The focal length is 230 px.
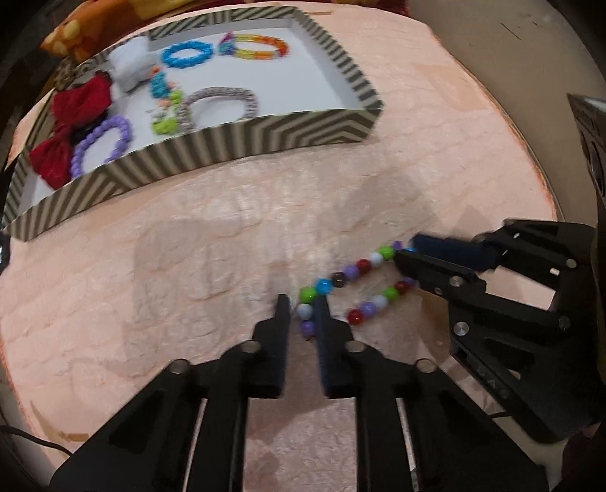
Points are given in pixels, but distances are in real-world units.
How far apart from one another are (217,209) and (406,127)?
175 mm

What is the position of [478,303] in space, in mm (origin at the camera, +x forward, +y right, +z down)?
(79, 79, 25)

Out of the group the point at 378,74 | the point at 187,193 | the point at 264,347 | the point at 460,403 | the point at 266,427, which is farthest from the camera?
the point at 378,74

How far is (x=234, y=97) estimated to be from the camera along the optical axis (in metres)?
0.16

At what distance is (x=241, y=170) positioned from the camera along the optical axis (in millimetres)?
141

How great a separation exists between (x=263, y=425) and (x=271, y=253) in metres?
0.10

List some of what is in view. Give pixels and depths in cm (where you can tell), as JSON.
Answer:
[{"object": "pink quilted cloth", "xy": [228, 246], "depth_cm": 12.9}, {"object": "multicoloured bead bracelet", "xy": [356, 280]}]

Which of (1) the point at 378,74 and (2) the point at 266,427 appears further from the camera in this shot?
(1) the point at 378,74

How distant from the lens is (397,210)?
15.1 centimetres

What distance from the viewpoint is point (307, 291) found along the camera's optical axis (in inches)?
4.96

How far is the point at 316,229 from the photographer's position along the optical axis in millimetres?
139

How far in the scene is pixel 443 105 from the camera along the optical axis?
0.20 meters

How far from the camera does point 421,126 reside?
0.18 m

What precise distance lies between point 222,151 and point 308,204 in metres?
0.06

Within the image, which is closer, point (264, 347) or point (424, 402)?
point (424, 402)

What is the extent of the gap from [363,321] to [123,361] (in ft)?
0.50

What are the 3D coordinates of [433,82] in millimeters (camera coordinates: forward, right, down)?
(216, 180, -222)

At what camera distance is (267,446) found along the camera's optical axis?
10.2cm
